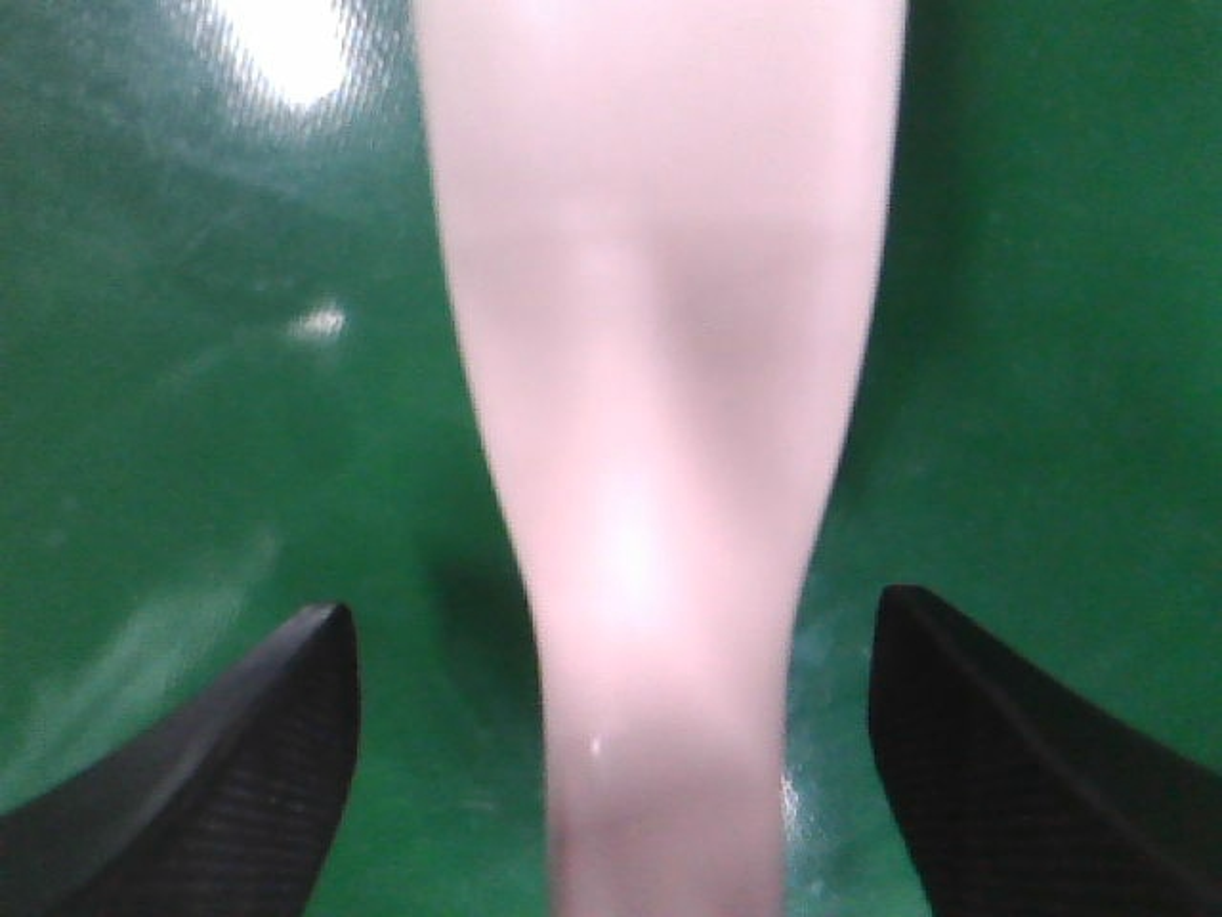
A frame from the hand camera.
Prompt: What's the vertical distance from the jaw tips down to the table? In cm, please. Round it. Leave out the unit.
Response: 3

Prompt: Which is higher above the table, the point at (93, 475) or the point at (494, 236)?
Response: point at (494, 236)

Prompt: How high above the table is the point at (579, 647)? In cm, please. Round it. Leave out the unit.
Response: 6

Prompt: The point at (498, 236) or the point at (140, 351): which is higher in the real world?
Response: point at (498, 236)

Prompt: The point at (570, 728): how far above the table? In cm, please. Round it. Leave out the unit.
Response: 6

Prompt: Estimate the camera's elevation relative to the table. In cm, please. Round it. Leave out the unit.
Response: 13

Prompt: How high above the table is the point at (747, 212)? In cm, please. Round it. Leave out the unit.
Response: 6

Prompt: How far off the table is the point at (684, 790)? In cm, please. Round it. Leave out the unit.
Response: 6

